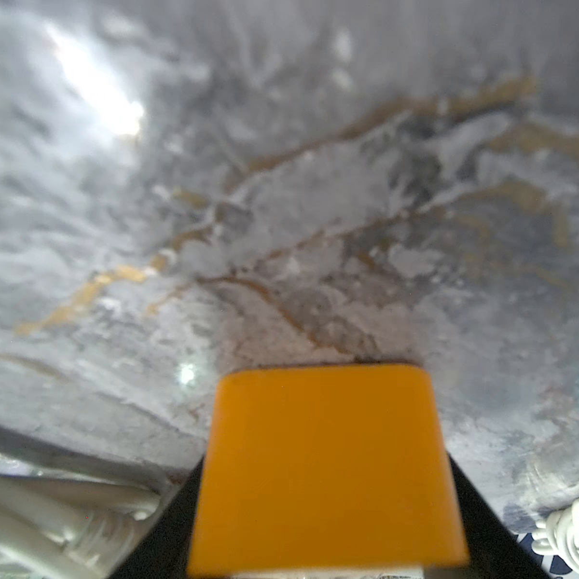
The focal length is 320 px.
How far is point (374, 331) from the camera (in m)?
0.06
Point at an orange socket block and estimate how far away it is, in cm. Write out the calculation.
Position in the image: (323, 425)
Edges: (203, 471), (451, 471)
Size in the image = 451 - 203 = 248 px
True size ~ 4.8 cm
Distance = focal length * true size / size in the image = 320 * 4.8 / 248 = 6.2 cm
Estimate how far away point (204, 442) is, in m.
0.10
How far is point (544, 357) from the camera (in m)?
0.08
